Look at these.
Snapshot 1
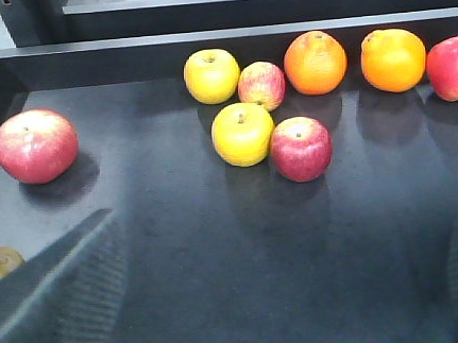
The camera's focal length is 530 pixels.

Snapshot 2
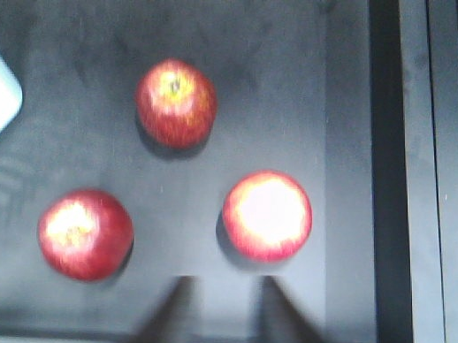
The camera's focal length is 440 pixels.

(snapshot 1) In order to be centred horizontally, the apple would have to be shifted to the left.
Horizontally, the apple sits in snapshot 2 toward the left.
